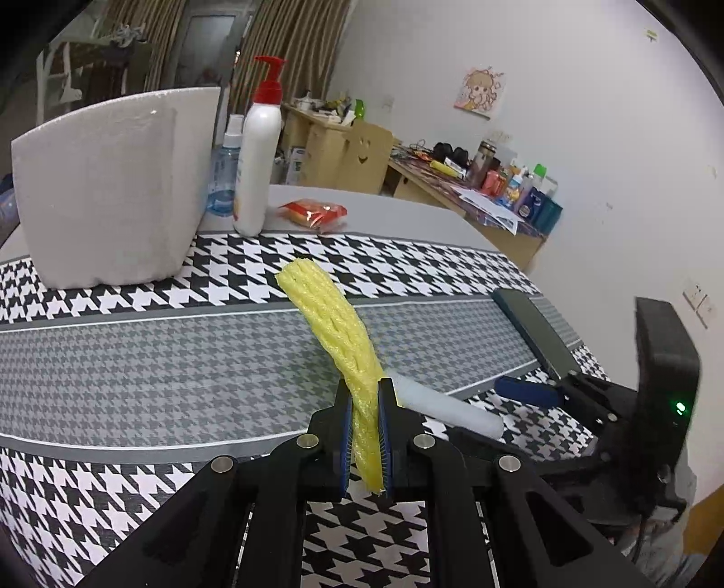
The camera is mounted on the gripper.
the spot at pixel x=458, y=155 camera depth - 109.6 centimetres.
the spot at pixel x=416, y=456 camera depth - 7.2 centimetres.
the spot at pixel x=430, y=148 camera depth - 144.0 centimetres.
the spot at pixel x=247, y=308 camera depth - 20.9 centimetres.
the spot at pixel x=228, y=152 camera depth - 25.1 centimetres.
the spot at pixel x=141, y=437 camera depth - 11.1 centimetres.
